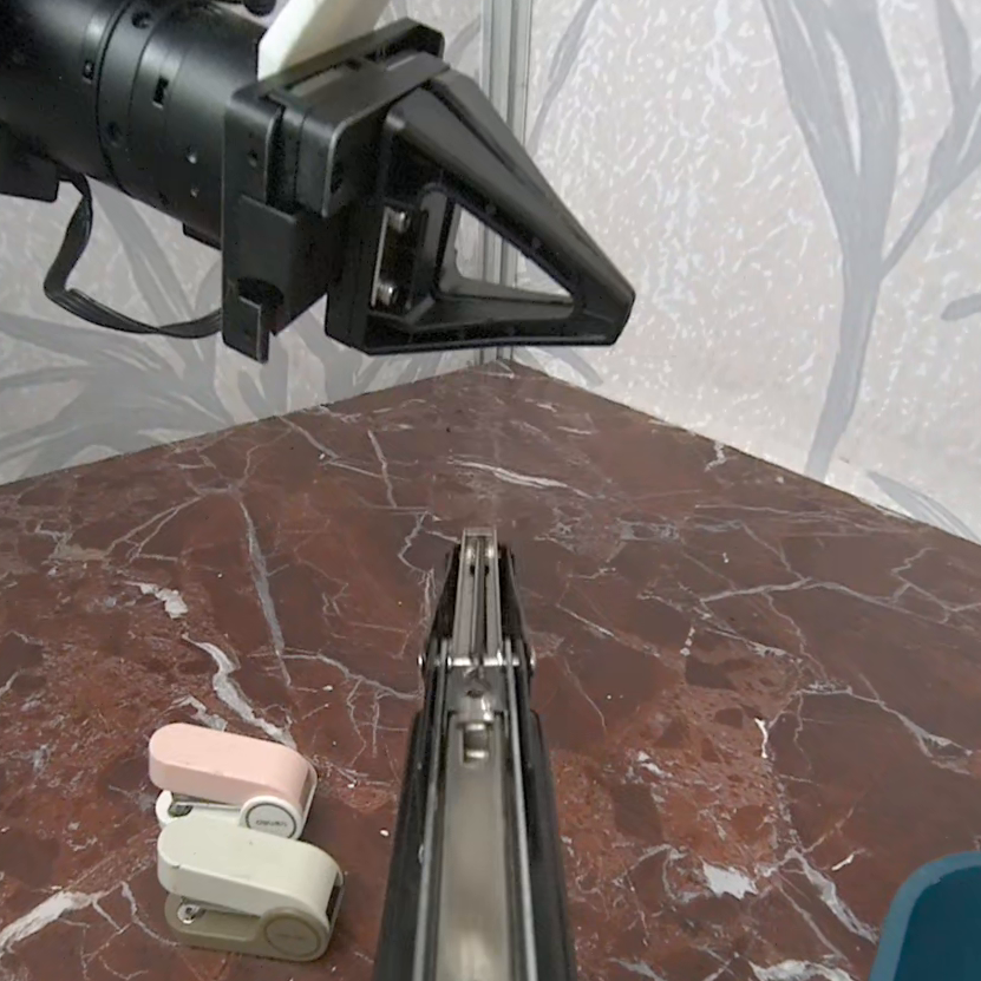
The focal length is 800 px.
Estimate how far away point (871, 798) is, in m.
0.36
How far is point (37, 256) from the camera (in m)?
0.61
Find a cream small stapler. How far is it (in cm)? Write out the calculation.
Position in the image: (252, 883)
Opposite edges: (237, 736), (256, 954)
Apparent size = √((256 − 237)² + (954 − 736)²) = 219 px
Actual size ≈ 8.0 cm
Distance = focal length × actual size ÷ apparent size = 800 × 8.0 ÷ 219 = 29.2 cm
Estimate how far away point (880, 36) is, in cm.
54.7
